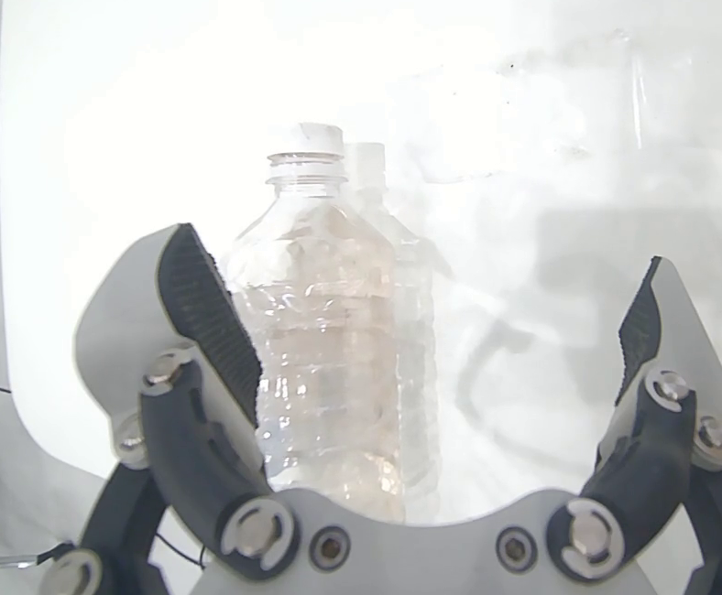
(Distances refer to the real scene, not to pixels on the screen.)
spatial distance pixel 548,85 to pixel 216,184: 168 mm
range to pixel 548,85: 156 mm
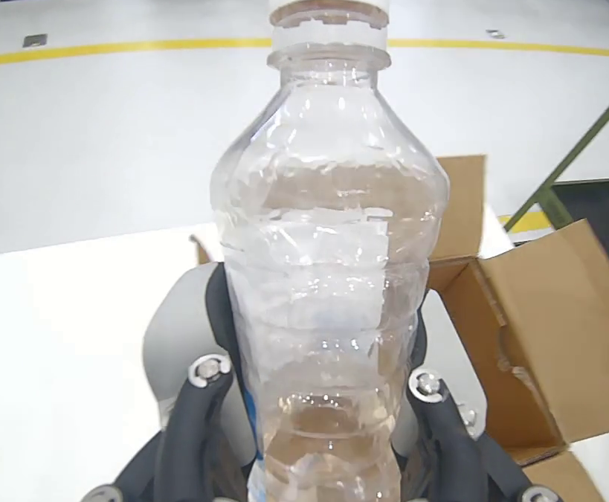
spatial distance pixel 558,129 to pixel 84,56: 2608 mm
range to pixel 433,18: 2586 mm
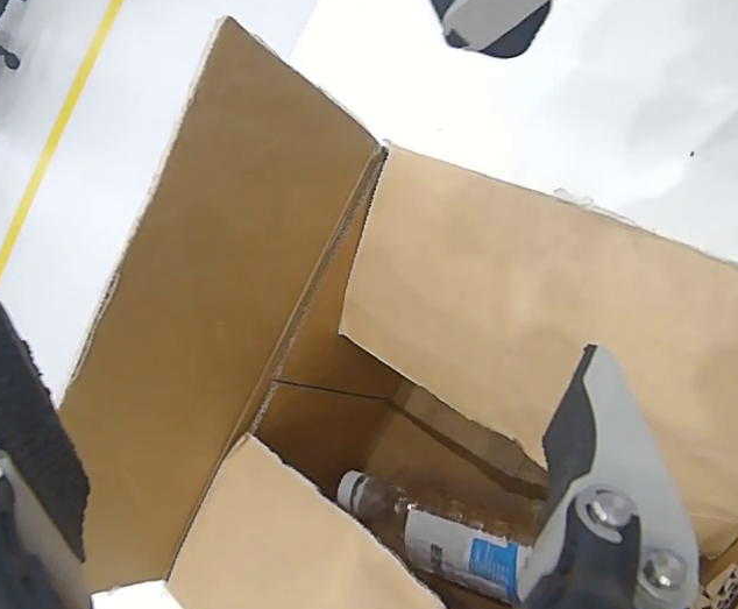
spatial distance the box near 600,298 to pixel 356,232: 136 mm
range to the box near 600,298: 264 mm
